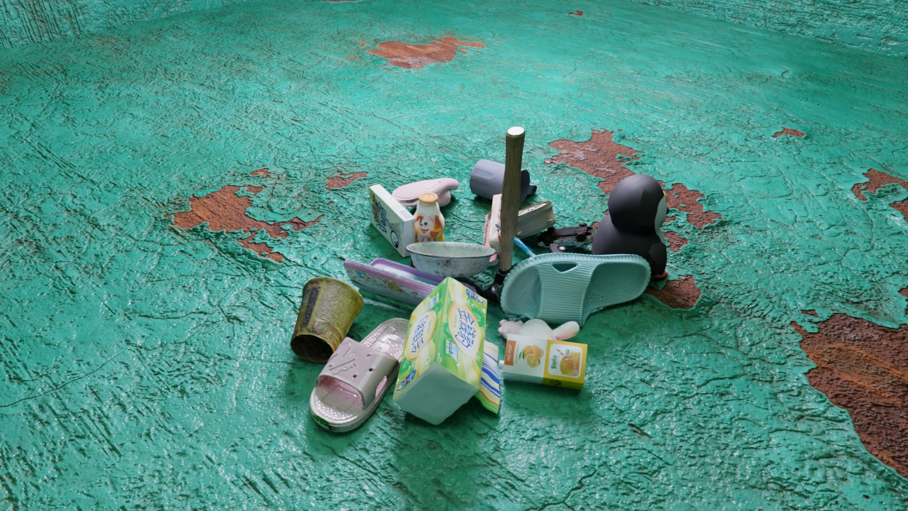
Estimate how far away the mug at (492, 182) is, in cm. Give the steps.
Edge pixels: (470, 174), (535, 192)
Physical size parallel to the image plane ~ 14.4 cm
Size in the image = sqrt((535 - 470)**2 + (192 - 174)**2) = 67 px
Focal length ~ 650 px
Distance = focal length * physical size / size in the image = 650 * 14.4 / 67 = 139.7 cm
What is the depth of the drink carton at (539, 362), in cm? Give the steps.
Edge pixels: (504, 355), (586, 366)
Physical size parallel to the image plane ~ 12.1 cm
Size in the image = sqrt((586 - 504)**2 + (366 - 355)**2) = 83 px
Distance = focal length * physical size / size in the image = 650 * 12.1 / 83 = 94.8 cm
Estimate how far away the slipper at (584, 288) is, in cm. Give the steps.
Edge pixels: (502, 287), (645, 290)
Physical size parallel to the image plane ~ 23.3 cm
Size in the image = sqrt((645 - 502)**2 + (290 - 287)**2) = 143 px
Distance = focal length * physical size / size in the image = 650 * 23.3 / 143 = 105.9 cm
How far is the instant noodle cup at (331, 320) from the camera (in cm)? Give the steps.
Edge pixels: (341, 280), (302, 358)
Physical size parallel to the image plane ~ 13.4 cm
Size in the image = sqrt((341 - 302)**2 + (358 - 280)**2) = 87 px
Distance = focal length * physical size / size in the image = 650 * 13.4 / 87 = 100.1 cm
